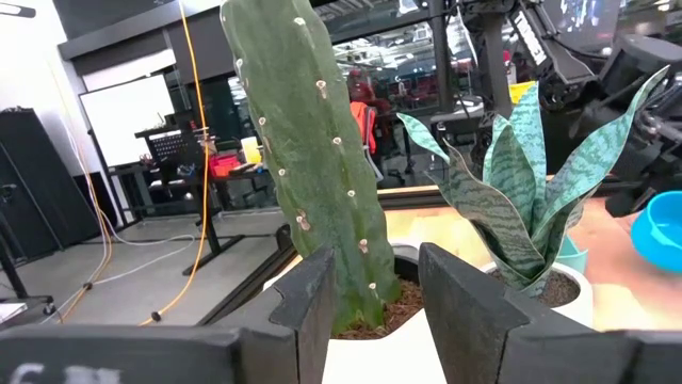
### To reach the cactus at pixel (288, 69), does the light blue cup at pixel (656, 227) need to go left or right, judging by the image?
Left.

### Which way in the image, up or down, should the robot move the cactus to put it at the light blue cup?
Down.

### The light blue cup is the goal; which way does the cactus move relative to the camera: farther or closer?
Farther.

